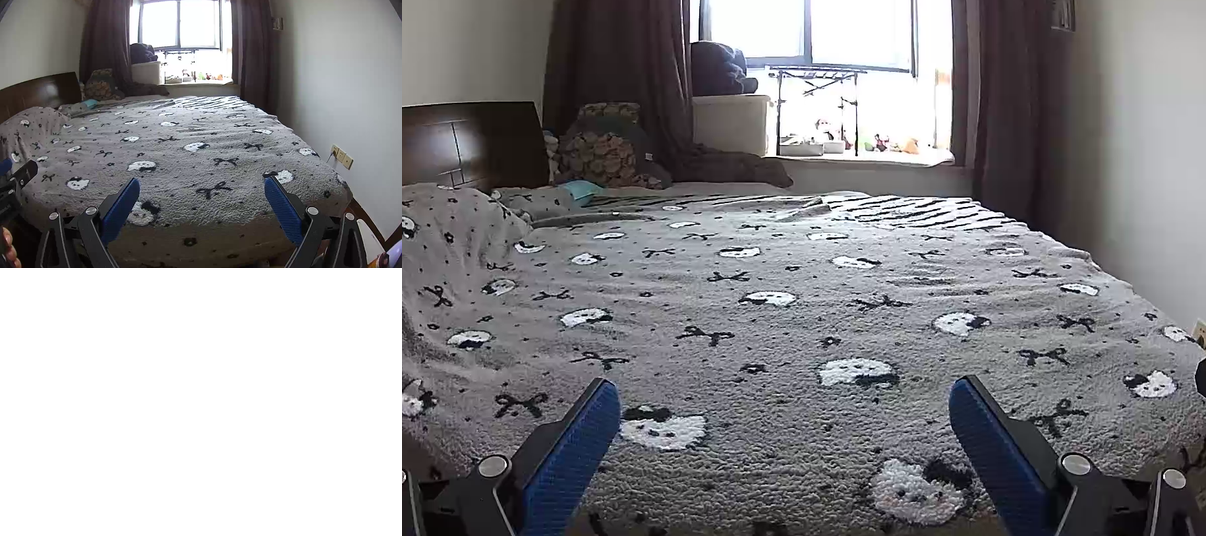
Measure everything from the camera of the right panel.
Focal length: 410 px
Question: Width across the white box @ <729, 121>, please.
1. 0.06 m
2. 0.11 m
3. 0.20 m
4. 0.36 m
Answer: 4.

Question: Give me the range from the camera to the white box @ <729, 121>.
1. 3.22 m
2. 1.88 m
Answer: 2.

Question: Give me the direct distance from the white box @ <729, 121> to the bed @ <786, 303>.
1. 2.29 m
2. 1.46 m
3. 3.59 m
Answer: 2.

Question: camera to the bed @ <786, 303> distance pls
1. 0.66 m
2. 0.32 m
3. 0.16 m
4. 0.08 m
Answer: 1.

